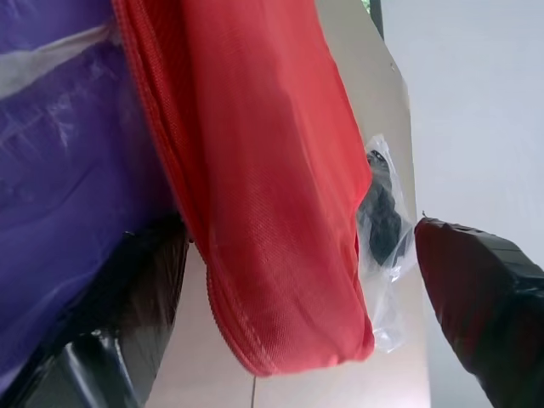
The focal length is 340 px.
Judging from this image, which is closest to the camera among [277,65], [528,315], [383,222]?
[528,315]

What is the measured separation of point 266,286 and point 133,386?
3.3cm

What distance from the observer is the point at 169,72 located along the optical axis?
0.237 ft

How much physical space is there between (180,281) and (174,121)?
39mm

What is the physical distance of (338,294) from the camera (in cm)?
8.8

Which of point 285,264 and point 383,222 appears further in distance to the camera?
point 383,222

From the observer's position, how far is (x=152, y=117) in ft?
0.237

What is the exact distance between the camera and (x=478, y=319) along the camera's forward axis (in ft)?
0.232

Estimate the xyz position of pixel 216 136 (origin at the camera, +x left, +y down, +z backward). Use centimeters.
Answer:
(1.1, -1.5, -7.2)

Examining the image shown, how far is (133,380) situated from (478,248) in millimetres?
76

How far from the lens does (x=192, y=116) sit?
75 mm

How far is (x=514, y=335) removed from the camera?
0.203 ft

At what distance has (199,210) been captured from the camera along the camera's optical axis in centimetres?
7.8

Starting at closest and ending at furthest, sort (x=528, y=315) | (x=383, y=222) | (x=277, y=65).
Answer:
(x=528, y=315) < (x=277, y=65) < (x=383, y=222)

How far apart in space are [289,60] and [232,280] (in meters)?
0.064

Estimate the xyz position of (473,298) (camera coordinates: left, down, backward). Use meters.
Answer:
(-0.045, 0.021, -0.073)

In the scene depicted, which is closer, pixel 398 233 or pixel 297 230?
pixel 297 230

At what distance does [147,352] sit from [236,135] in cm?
4.9

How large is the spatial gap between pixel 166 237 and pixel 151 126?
0.025 meters

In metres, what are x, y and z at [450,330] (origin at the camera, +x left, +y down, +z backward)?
(-0.045, 0.031, -0.081)

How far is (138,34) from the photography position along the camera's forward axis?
0.067 metres

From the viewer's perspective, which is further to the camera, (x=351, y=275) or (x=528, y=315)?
(x=351, y=275)

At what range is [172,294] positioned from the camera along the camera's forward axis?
0.256 feet
